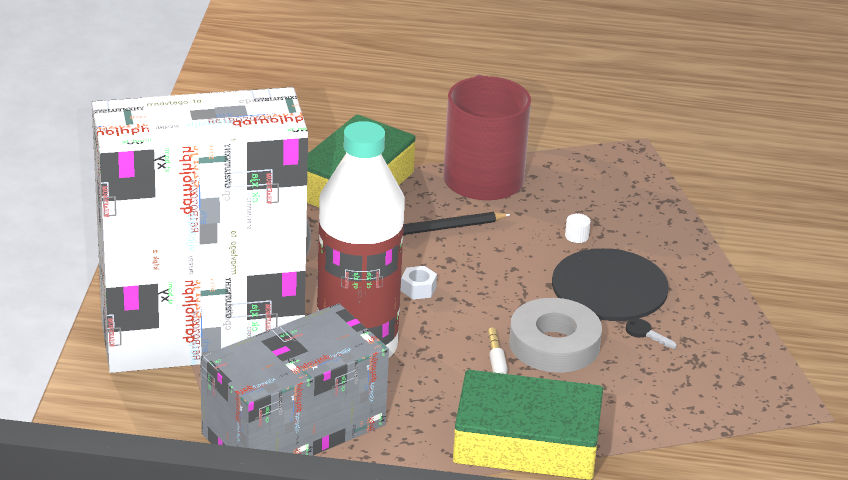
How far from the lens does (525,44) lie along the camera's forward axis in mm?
2148

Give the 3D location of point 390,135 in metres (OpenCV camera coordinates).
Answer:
(-0.029, -0.090, 1.931)

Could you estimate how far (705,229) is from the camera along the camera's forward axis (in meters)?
1.905

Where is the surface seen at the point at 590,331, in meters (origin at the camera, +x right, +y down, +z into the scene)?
(0.129, 0.071, 1.749)

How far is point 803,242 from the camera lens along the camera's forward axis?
74.67 inches

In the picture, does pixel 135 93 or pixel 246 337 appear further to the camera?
pixel 135 93

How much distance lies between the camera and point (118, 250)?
5.402ft

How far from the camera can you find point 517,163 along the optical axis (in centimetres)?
191.8

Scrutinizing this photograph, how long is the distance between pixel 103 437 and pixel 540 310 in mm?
603

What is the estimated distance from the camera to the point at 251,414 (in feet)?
5.182

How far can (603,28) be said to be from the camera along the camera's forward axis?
85.81 inches

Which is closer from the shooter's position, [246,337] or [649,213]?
[246,337]

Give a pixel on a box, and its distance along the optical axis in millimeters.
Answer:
(296, 386), 1593 millimeters

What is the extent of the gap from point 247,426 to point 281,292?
0.148m

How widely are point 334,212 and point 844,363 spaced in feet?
1.396

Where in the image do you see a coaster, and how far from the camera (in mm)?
(611, 283), 1828 mm

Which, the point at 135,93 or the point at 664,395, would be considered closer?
the point at 664,395

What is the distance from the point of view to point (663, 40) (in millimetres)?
2166

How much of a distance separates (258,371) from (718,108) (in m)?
0.643
